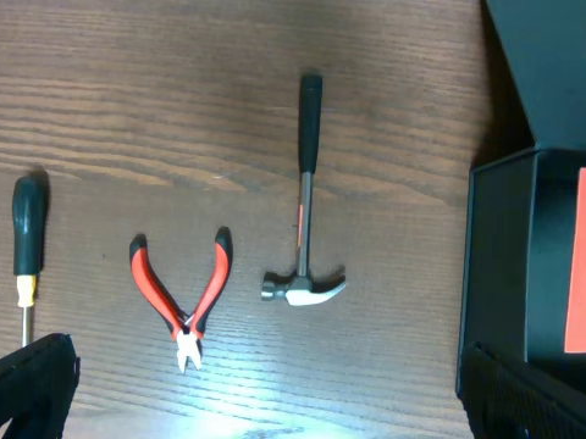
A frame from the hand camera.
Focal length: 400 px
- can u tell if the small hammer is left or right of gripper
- Hmm, right.
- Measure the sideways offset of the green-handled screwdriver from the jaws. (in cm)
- From here, 18.3 cm left.
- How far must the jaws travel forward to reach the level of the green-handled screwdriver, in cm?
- Something like 20.7 cm.
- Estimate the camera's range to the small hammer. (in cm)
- That's 30.4 cm.
